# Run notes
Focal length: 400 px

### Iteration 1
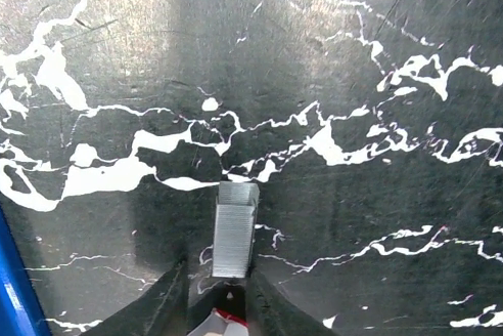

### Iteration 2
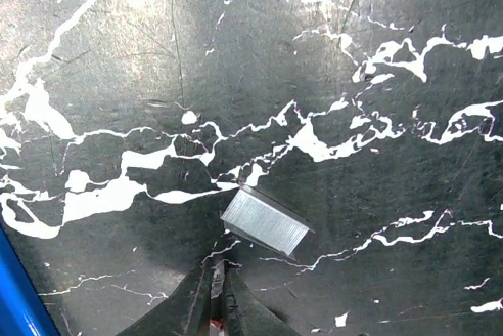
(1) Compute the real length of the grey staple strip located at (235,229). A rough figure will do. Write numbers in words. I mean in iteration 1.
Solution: Three centimetres
